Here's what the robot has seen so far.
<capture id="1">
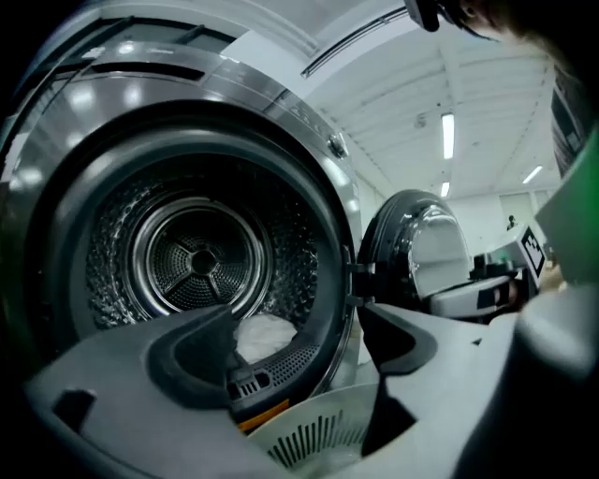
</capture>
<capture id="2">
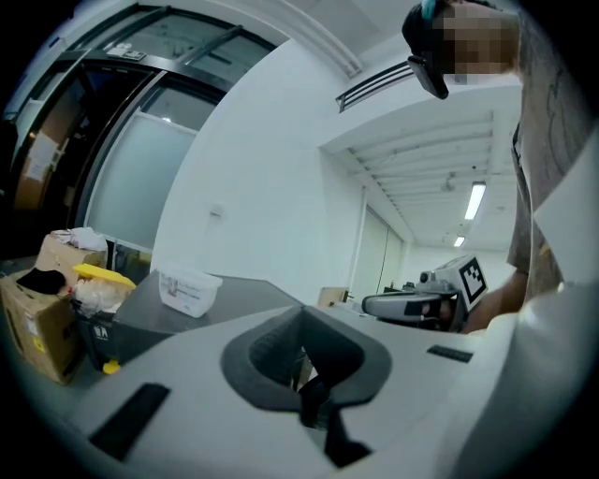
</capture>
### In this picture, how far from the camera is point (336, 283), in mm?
approximately 1889 millimetres

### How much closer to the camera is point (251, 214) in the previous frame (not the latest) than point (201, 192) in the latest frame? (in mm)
302 millimetres

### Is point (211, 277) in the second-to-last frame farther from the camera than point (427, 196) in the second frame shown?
nope

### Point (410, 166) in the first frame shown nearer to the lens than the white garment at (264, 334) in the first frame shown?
nope

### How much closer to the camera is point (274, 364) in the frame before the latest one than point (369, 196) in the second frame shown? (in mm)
2252 millimetres

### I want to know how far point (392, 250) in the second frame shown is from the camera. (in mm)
approximately 3715 millimetres

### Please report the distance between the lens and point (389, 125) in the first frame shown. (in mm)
approximately 1753 millimetres

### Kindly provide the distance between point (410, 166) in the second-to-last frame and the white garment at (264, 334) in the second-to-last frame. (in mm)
approximately 4168 millimetres

